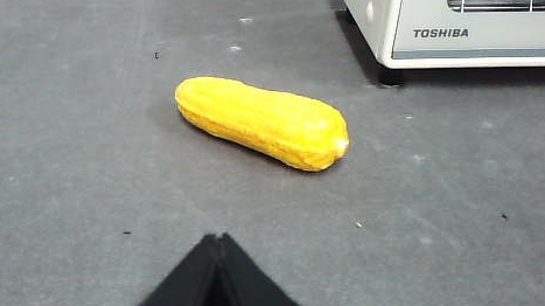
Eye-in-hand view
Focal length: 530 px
the yellow vegetable physical width ... 4.0 cm
